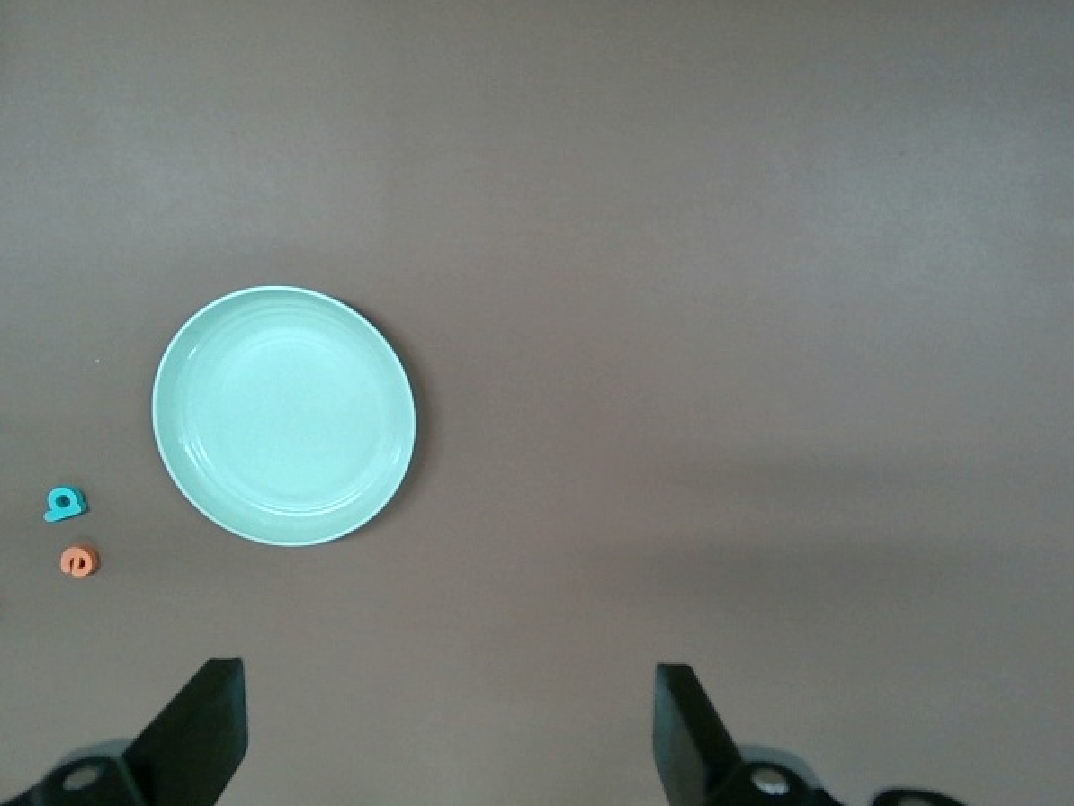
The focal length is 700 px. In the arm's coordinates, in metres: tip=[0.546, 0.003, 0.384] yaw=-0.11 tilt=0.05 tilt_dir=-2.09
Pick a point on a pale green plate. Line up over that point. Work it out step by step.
Pale green plate: at (285, 400)
Where the gripper would land: (493, 423)
Error right in the image ≈ -0.161 m
Error up in the image ≈ 0.021 m
Image right, in the arm's axes = (cos(yaw), sin(yaw)) = (cos(-0.11), sin(-0.11)) = (0.994, -0.110)
Image up, in the arm's axes = (-sin(yaw), cos(yaw)) = (0.110, 0.994)
Move = error right × image right + error up × image up = -0.161 × (0.994, -0.110) + 0.021 × (0.110, 0.994) = (-0.158, 0.039) m
New position = tip + move = (0.546, 0.003) + (-0.158, 0.039) = (0.388, 0.042) m
Length of the move = √((-0.158)² + 0.039²) = 0.163 m
Already lined up (within 0.02 m)? 0.163 ≥ 0.02, so no
